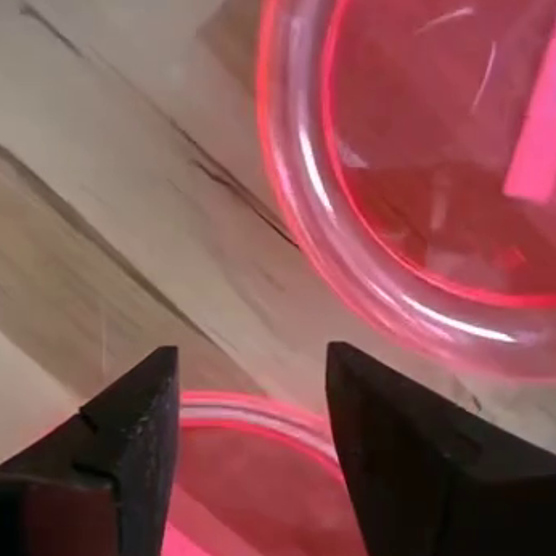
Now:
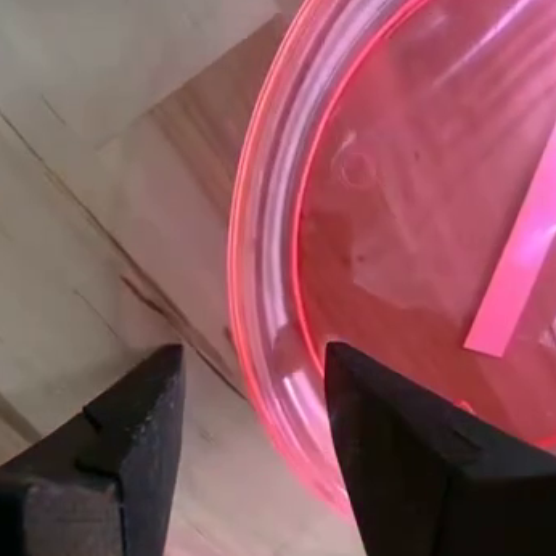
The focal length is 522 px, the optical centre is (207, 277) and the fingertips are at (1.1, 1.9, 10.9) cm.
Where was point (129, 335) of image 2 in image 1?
[205, 203]
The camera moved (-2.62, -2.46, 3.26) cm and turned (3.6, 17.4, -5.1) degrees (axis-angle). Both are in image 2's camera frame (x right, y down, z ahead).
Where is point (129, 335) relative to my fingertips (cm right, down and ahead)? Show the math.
Same point in image 1: (205, 203)
Lens distortion: small
With the camera's turn undone = (205, 203) rotated by (-3.6, -17.4, 5.1) degrees = (48, 227)
Parallax in y = 227 − 335 = -108 px
Pixels from centre = 227 − 277 = -50 px
Depth = (focal length × move down − pixels from centre × move ahead) / parallax = (522 × (-2.46) − (-50) × 3.26) / (-108) = (-1284.12 − (-163)) / (-108) = -1121.12 / (-108) = 10.4 cm
Right of the camera = (x − centre x) × depth / focal length = (129 − 207) × 10.4 / 522 = -1.6 cm
Down from the camera = (y − centre y) × depth / focal length = (335 − 277) × 10.4 / 522 = 1.2 cm
From the fingertips = (right, down, depth) − fingertips = (-1.6, 1.2, 10.4) − (1.1, 1.9, 10.9) = (-2.7, -0.7, -0.5) cm
Would closing now pinch that exact spot? maybe
